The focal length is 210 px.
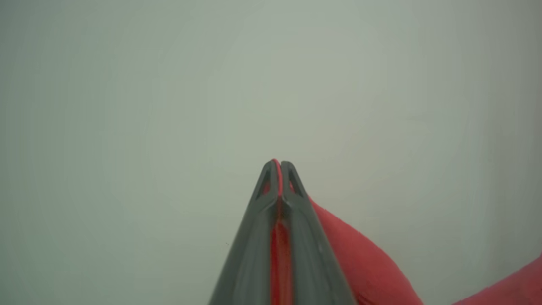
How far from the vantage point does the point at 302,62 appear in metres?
0.41

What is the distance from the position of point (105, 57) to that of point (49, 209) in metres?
0.27

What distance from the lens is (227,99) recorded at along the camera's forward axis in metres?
0.39

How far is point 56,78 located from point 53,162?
0.15m

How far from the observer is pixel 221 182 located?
0.43m

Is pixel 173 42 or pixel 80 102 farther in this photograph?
pixel 173 42

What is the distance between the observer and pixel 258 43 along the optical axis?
1.298ft

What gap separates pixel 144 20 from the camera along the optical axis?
0.35 m

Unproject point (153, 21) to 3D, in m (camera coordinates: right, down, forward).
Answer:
(-0.217, -0.255, 0.359)

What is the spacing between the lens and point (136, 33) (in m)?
0.35

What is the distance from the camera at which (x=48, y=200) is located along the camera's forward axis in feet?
0.94

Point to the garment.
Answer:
(360, 263)

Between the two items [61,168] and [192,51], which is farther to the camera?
[192,51]

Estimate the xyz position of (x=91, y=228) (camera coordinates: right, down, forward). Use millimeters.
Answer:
(-281, 105, 305)

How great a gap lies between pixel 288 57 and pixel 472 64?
456 millimetres

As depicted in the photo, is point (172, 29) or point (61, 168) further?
point (172, 29)

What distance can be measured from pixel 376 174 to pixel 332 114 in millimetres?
214

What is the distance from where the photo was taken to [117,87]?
1.155 ft
